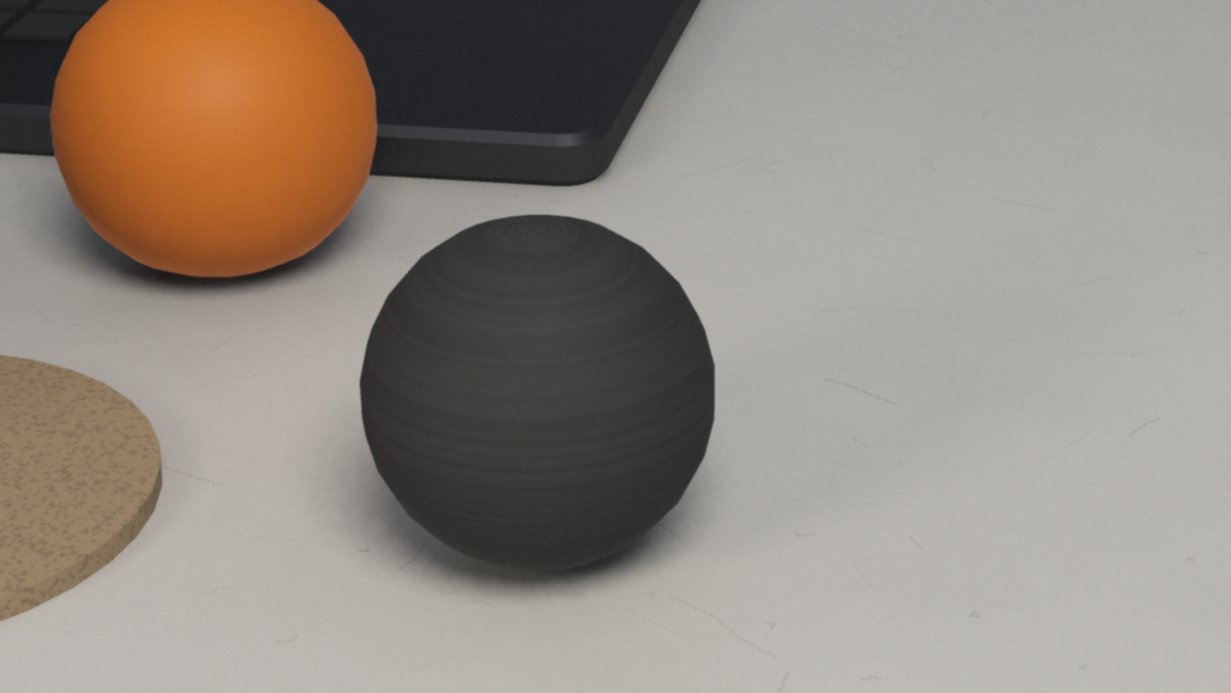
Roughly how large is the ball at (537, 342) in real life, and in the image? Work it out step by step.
Actual span ≈ 5.5 cm
Endpoints: (537, 215), (537, 570)
Apparent span = 570 − 215 = 355 px
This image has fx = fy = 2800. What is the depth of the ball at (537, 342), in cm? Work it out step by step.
Depth = focal length × actual span ÷ apparent span = 2800 × 5.5 ÷ 355 = 43.4 cm
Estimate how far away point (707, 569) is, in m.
0.452
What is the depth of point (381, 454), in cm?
43.6
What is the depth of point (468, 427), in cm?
42.2
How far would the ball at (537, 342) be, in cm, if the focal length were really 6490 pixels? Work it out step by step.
Depth = focal length × actual span ÷ apparent span = 6490 × 5.5 ÷ 355 = 100.5 cm
